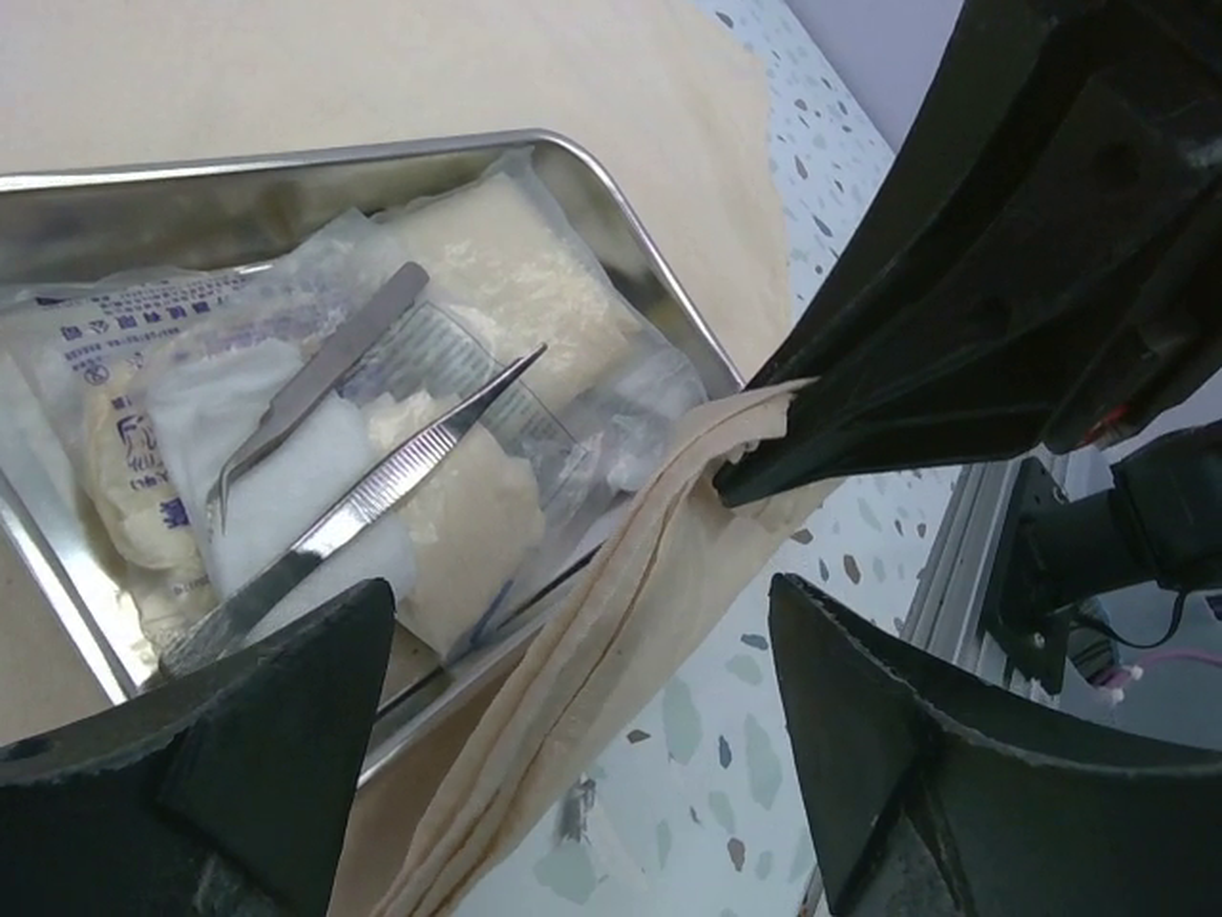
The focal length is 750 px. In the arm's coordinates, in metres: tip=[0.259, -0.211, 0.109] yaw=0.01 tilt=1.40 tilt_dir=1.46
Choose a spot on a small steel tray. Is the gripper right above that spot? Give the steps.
Small steel tray: pixel (222, 211)
Spot straight below the gripper: (574, 591)
Error right in the picture: about -0.083 m
Error up in the picture: about 0.119 m
Picture right, in the arm's axes = (cos(yaw), sin(yaw)) = (cos(0.01), sin(0.01)) = (1.000, 0.010)
Picture up, in the arm's axes = (-sin(yaw), cos(yaw)) = (-0.010, 1.000)
Move = error right * picture right + error up * picture up = -0.083 * (1.000, 0.010) + 0.119 * (-0.010, 1.000) = (-0.084, 0.118) m
New position = tip + move = (0.259, -0.211) + (-0.084, 0.118) = (0.175, -0.093) m
Length of the move = sqrt((-0.084)^2 + 0.118^2) = 0.145 m
Lined up (within 0.02 m)? 0.145 >= 0.02, so no
